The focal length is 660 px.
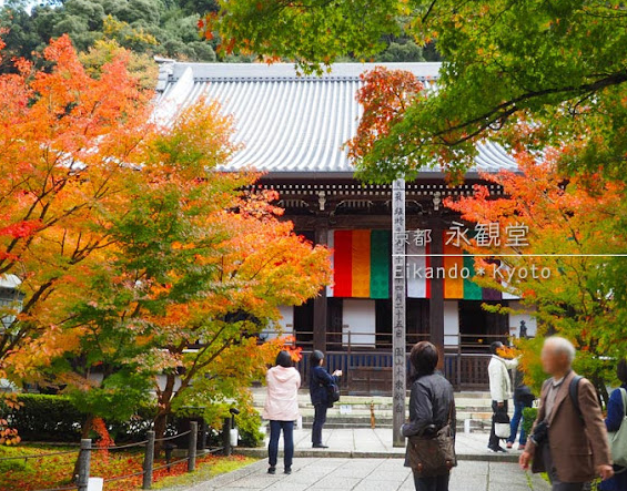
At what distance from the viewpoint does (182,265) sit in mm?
7702

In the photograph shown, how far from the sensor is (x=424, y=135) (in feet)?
18.5

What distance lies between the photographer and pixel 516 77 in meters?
4.86

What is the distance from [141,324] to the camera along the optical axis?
24.4 ft

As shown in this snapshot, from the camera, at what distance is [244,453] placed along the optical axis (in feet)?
34.5

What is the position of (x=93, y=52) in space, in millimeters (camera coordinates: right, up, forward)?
(-10911, 9590, 33056)

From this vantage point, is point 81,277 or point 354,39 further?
point 81,277

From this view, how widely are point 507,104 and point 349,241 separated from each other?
1249 centimetres

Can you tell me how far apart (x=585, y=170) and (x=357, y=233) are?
11567 mm

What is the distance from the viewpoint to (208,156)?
330 inches

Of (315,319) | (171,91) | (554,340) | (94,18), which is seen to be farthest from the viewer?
(94,18)

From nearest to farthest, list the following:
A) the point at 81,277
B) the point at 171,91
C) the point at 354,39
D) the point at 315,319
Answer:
1. the point at 354,39
2. the point at 81,277
3. the point at 315,319
4. the point at 171,91

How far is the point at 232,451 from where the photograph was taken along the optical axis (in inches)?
412

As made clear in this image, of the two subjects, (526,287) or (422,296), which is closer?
(526,287)

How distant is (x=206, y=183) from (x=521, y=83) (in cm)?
452

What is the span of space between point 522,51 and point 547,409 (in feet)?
8.21

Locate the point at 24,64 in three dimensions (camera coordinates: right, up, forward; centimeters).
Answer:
(-344, 216, 794)

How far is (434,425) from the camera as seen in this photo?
4.62 m

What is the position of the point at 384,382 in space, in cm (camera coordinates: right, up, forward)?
(179, -347, 1667)

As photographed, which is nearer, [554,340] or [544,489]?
[554,340]

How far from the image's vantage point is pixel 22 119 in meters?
7.20

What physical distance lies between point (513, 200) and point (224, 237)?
5057 millimetres

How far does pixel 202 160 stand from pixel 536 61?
4673 mm
